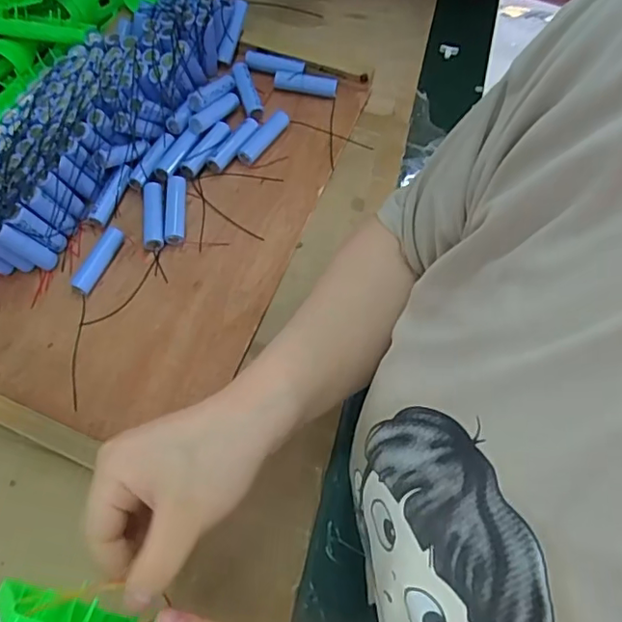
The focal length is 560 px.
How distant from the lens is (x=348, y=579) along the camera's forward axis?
1.373 feet

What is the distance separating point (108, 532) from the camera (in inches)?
11.00

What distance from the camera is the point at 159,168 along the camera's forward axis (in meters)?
0.515

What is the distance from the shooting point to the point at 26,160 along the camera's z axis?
1.491 ft

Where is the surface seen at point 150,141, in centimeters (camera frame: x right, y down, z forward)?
(-15.8, -16.7, 53.1)

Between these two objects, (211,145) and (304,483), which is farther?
(211,145)

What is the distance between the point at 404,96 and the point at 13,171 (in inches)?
16.23

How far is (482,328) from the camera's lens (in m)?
0.258

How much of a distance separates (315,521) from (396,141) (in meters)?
0.377

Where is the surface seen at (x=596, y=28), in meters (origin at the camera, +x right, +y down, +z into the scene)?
(0.110, -0.110, 0.228)

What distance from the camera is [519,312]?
0.243m

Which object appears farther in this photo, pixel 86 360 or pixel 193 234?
pixel 193 234

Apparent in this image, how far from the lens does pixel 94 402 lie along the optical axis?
0.437m

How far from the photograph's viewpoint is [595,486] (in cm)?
20.6

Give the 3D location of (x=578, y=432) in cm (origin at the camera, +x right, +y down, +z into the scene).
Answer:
(9.4, 4.3, 21.2)

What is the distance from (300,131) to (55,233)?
0.260m

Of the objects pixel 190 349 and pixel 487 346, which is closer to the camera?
pixel 487 346

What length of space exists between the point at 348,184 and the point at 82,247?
0.261m

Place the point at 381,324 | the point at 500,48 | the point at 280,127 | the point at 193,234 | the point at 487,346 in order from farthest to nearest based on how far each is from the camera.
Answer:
the point at 500,48 > the point at 280,127 > the point at 193,234 > the point at 381,324 > the point at 487,346

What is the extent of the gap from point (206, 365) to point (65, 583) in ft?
0.620

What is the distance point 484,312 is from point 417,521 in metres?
0.106

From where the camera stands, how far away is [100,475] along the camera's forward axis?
28.3 centimetres

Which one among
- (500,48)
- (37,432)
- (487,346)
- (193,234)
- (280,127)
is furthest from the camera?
(500,48)
